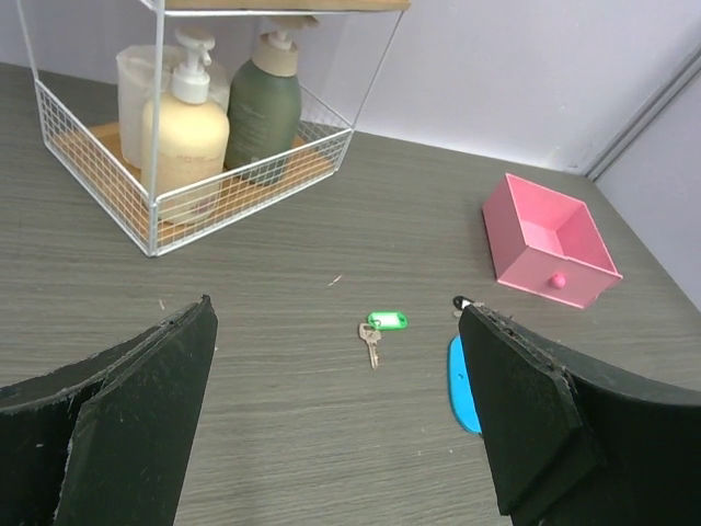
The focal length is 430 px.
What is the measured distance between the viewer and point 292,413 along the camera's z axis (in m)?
0.38

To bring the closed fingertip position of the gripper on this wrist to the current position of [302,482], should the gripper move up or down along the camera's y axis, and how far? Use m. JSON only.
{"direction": "down", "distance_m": 0.155}

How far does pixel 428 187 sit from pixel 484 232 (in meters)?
0.11

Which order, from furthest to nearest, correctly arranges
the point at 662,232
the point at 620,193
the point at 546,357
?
the point at 620,193 → the point at 662,232 → the point at 546,357

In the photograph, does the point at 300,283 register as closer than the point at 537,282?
Yes

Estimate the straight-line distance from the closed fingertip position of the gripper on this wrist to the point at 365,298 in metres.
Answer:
0.34

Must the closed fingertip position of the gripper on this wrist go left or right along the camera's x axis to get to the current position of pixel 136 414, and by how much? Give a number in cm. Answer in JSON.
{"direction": "left", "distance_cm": 4.4}

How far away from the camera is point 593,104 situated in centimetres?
83.4

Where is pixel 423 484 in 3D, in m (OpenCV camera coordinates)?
(0.063, 0.192, 0.373)

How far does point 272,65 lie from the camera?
17.24 inches

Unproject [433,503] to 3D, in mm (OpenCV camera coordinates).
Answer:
(70, 204, 365)

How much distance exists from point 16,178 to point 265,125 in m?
0.26

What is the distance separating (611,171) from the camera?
3.068 feet

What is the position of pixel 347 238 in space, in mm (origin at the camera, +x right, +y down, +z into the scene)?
(-5, -34, 549)

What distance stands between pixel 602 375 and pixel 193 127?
14.93 inches

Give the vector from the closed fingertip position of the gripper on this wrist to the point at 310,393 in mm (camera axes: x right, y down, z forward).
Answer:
(-34, 99, 244)

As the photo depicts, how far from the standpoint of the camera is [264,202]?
1.750 ft

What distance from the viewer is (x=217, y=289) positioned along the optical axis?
1.416 ft

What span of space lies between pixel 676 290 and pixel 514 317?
1.360 ft

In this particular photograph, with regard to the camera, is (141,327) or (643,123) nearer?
(141,327)

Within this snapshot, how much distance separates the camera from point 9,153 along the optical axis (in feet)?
1.48

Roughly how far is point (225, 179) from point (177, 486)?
0.36 metres

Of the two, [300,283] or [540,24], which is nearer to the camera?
[300,283]

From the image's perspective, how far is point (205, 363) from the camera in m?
0.14

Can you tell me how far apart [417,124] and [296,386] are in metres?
0.56

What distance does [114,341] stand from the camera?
362 millimetres

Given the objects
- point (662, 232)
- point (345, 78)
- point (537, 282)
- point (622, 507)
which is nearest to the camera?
point (622, 507)
